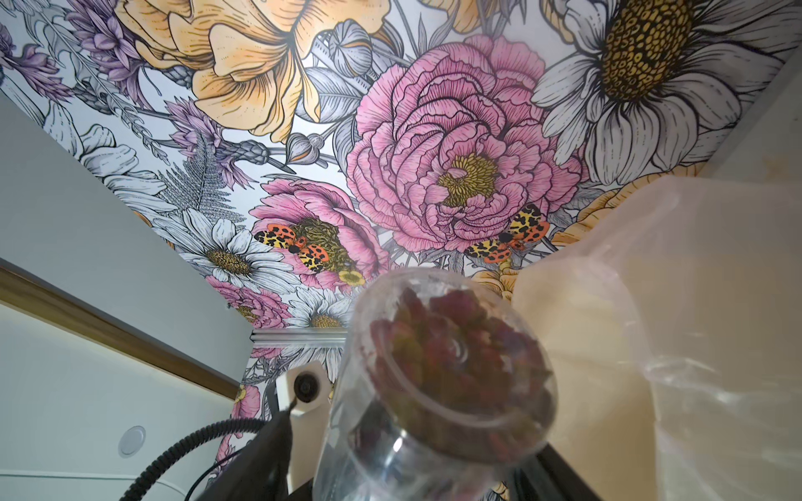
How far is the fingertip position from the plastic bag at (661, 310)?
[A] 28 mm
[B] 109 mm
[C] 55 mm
[B] 109 mm
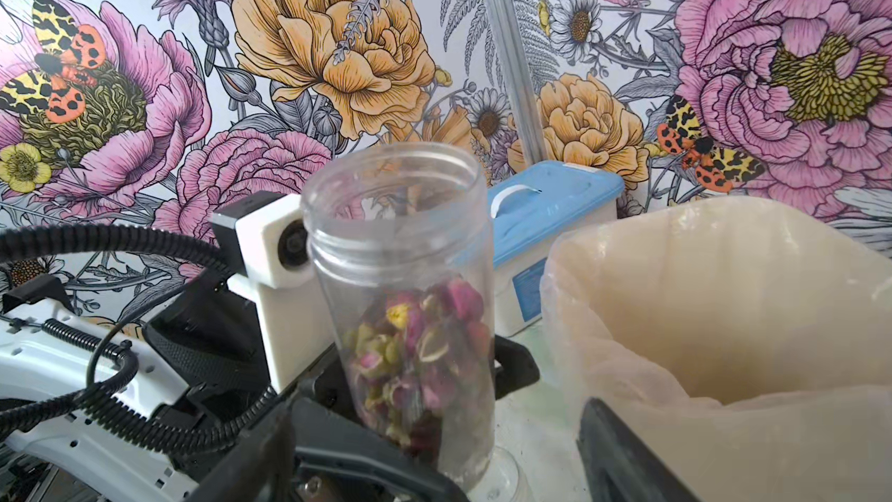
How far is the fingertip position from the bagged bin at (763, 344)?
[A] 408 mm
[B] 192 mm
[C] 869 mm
[A] 408 mm
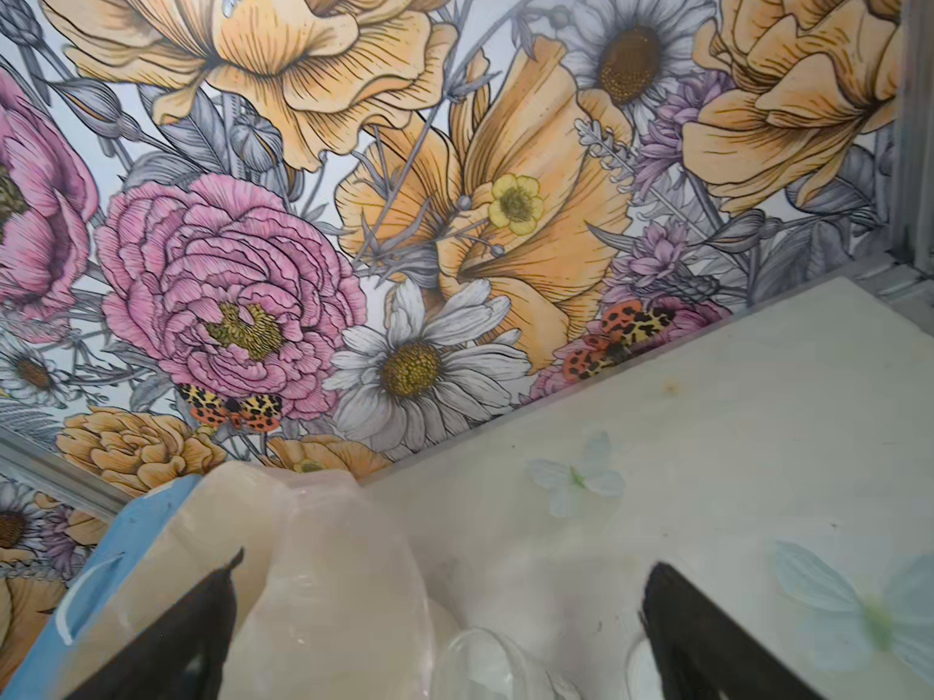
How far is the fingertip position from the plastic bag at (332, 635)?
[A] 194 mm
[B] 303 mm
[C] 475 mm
[A] 194 mm
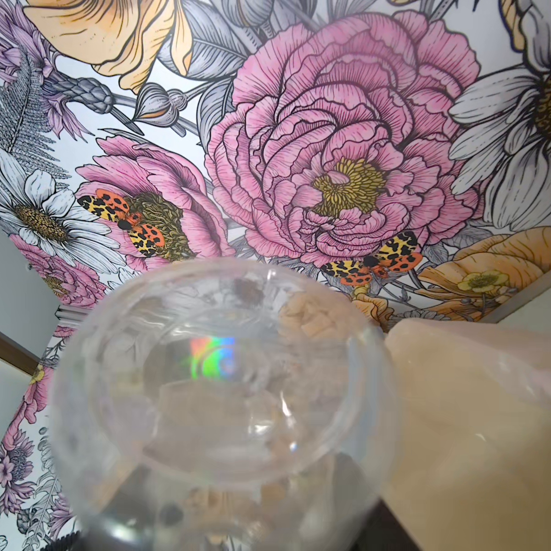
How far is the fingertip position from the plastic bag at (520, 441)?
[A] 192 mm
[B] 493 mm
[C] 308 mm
[C] 308 mm
